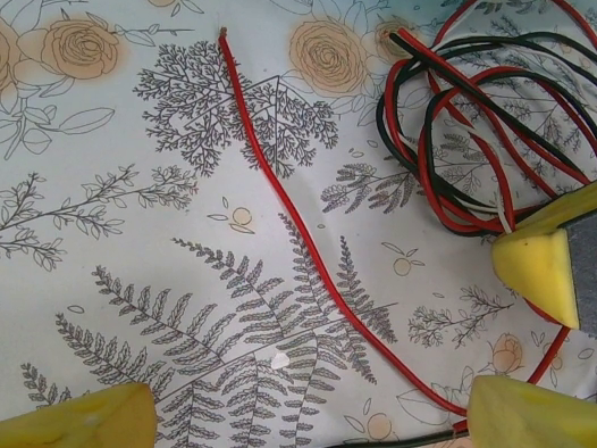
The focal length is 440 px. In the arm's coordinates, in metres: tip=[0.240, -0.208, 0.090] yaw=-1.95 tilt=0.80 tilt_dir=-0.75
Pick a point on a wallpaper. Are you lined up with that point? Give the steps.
Wallpaper: at (119, 245)
Going straight down, the gripper lands at: (240, 387)
Gap right in the picture: about -0.046 m
Gap up in the picture: about 0.051 m
Picture right, in the arm's axes = (cos(yaw), sin(yaw)) = (cos(-1.95), sin(-1.95)) = (-0.370, -0.929)
Picture up, in the arm's axes = (-sin(yaw), cos(yaw)) = (0.929, -0.370)
Move = gap right * picture right + gap up * picture up = -0.046 * (-0.370, -0.929) + 0.051 * (0.929, -0.370) = (0.064, 0.024) m
New position = tip + move = (0.240, -0.208) + (0.064, 0.024) = (0.304, -0.184) m
Length of the move = sqrt(0.064^2 + 0.024^2) = 0.068 m
Lined up (within 0.02 m)? 0.068 >= 0.02, so no
